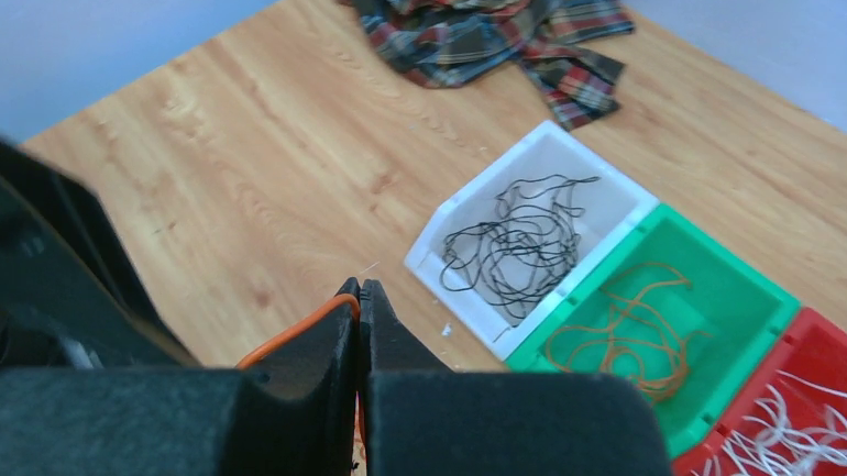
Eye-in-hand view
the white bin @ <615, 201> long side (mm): 184
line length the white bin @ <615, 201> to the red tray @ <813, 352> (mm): 177
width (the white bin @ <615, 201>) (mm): 118
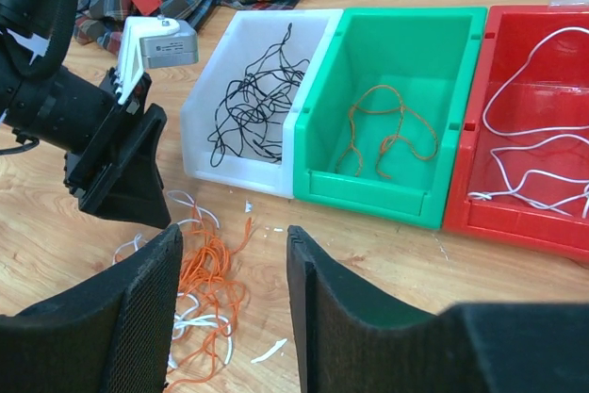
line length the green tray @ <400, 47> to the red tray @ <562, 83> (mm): 138
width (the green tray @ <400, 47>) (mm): 119
